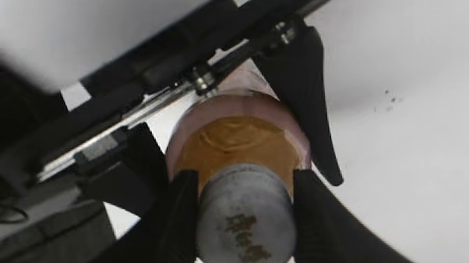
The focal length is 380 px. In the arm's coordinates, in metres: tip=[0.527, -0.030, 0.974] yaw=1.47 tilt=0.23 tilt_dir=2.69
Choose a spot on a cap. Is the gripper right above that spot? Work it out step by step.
Cap: pixel (243, 235)
Spot straight below the gripper: (247, 200)
Gap right in the image ≈ -0.003 m
Gap up in the image ≈ 0.002 m
Image right, in the arm's axes = (cos(yaw), sin(yaw)) = (cos(1.47), sin(1.47)) = (0.101, 0.995)
Image up, in the arm's axes = (-sin(yaw), cos(yaw)) = (-0.995, 0.101)
Move = gap right × image right + gap up × image up = -0.003 × (0.101, 0.995) + 0.002 × (-0.995, 0.101) = (-0.002, -0.003) m
Goal = tip + move = (0.527, -0.030) + (-0.002, -0.003) = (0.525, -0.033) m
Length of the move = √((-0.002)² + (-0.003)²) = 0.004 m
Lined up (within 0.02 m)? 0.004 < 0.02, so yes
